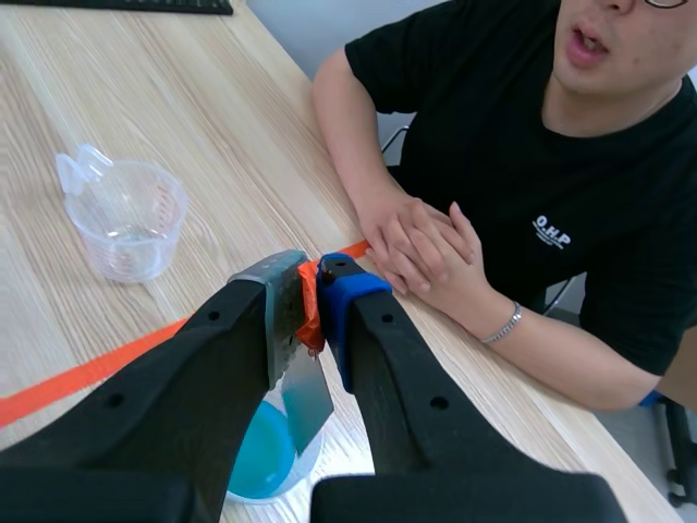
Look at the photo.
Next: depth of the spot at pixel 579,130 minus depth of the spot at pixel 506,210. -8.9 centimeters
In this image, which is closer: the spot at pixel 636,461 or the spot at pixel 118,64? the spot at pixel 118,64
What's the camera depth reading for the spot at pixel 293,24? 86.0 centimeters
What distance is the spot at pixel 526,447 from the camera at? 48.9 centimeters
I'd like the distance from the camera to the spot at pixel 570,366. 52.4 centimeters
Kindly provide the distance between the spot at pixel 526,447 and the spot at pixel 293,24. 85.2 centimeters
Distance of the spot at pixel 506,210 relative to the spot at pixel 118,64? 56.3 centimeters
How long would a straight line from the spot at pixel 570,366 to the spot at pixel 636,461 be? 144.6 centimeters
